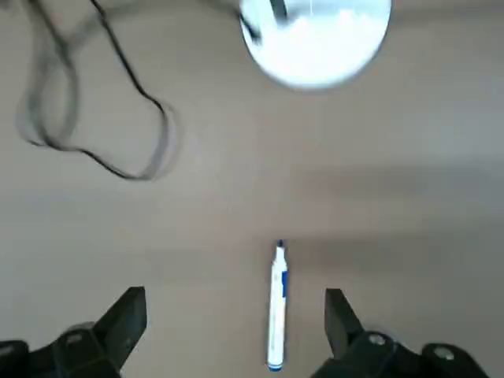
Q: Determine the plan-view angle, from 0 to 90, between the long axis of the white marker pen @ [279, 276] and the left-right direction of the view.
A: 87°
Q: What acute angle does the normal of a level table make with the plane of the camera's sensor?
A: 82°
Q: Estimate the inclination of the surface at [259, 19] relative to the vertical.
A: 87°
